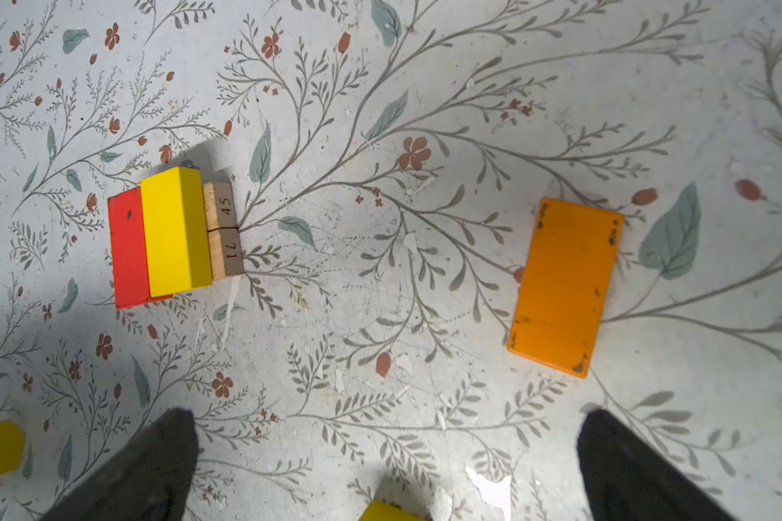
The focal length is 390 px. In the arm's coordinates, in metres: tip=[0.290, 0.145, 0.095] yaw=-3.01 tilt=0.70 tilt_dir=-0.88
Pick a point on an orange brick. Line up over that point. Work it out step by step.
Orange brick: at (564, 286)
Spot straight below the gripper: (463, 349)
Error right in the picture ≈ 0.042 m
Error up in the picture ≈ 0.027 m
Picture right, in the arm's axes = (cos(yaw), sin(yaw)) = (cos(-3.01), sin(-3.01)) = (-0.991, -0.131)
Picture up, in the arm's axes = (-sin(yaw), cos(yaw)) = (0.131, -0.991)
Move = error right × picture right + error up × picture up = 0.042 × (-0.991, -0.131) + 0.027 × (0.131, -0.991) = (-0.038, -0.032) m
New position = tip + move = (0.290, 0.145) + (-0.038, -0.032) = (0.252, 0.113) m
Length of the move = √((-0.038)² + (-0.032)²) = 0.050 m
Already lined up (within 0.02 m)? 0.050 ≥ 0.02, so no
